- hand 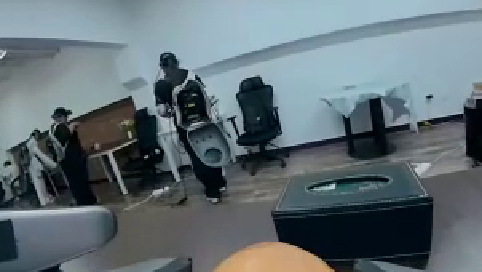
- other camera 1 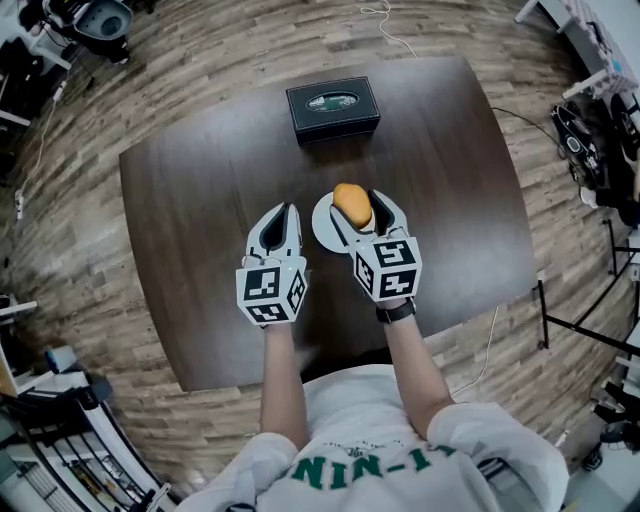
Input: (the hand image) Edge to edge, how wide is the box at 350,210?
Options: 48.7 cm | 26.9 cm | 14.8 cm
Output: 14.8 cm
